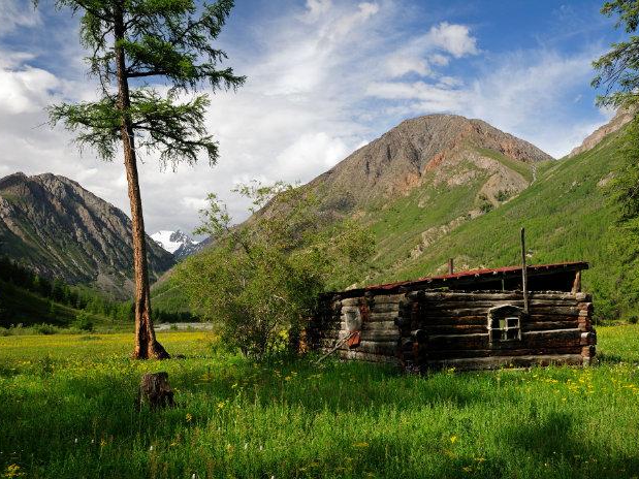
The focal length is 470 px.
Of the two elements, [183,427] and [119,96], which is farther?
[119,96]

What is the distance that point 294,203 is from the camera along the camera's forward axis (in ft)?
69.2

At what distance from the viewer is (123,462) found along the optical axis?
5057 millimetres

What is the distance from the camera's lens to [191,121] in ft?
58.2

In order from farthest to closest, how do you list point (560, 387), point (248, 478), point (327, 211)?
point (327, 211) > point (560, 387) > point (248, 478)

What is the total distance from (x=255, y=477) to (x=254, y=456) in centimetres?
47

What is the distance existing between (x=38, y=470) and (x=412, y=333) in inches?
380

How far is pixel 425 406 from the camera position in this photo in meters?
7.80

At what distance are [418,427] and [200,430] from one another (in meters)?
2.92

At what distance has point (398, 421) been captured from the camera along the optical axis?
6858mm

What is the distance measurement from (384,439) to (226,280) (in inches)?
416

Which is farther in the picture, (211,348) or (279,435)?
(211,348)

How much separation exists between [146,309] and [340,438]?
1284cm

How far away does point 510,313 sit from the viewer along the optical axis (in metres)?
14.3

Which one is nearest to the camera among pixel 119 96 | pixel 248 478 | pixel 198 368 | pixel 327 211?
pixel 248 478

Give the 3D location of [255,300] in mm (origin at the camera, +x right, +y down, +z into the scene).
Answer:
(-2039, 1964, 15044)

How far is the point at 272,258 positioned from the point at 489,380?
782 centimetres

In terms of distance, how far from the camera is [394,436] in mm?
6004

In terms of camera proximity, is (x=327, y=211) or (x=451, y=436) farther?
(x=327, y=211)

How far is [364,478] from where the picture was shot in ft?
15.6

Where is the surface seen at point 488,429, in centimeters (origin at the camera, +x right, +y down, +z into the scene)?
(230, 259, 630)

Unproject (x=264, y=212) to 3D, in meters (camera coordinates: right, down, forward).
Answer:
(-2.32, -1.16, 20.02)

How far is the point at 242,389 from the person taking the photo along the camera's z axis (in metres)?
8.76
